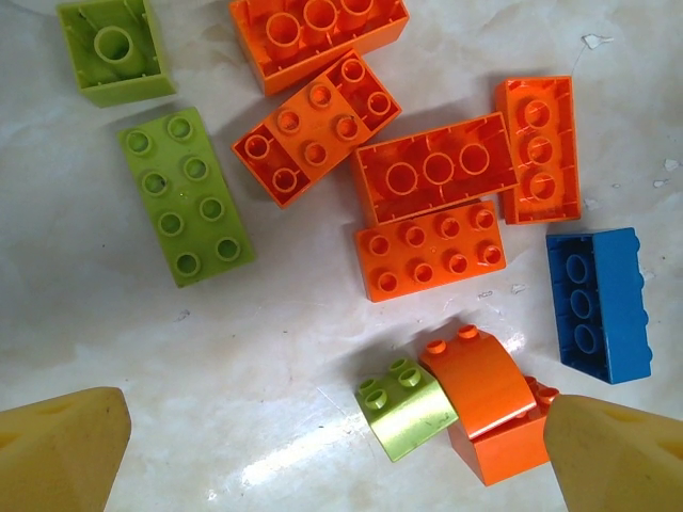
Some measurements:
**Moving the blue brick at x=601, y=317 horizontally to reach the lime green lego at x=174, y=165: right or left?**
left

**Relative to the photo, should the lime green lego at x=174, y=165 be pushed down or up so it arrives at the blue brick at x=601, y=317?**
down

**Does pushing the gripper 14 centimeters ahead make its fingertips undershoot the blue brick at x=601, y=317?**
nope

